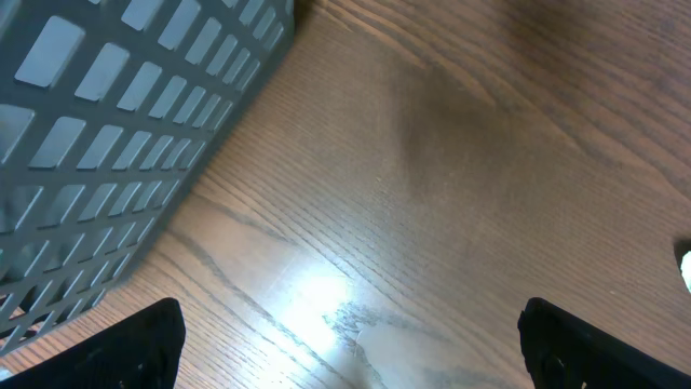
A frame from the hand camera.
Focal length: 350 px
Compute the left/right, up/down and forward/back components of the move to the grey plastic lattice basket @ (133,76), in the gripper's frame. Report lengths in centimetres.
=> 9.9 cm left / 5.1 cm up / 9.9 cm forward
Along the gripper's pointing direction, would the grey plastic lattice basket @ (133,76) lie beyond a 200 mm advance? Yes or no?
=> No
